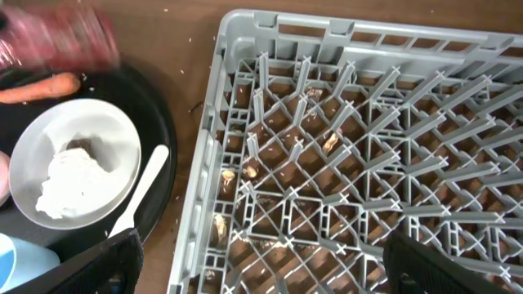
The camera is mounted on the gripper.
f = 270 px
Query: State the lateral offset of the orange carrot at (59, 86) with respect to the gripper tips.
Options: 30.1 cm right | 30.1 cm left
Result: 30.1 cm left
Query: Distance the end effector must still advance to come level with the orange carrot at (59, 86)?
Options: 22.9 cm | 44.9 cm | 16.3 cm | 32.0 cm
Result: 32.0 cm
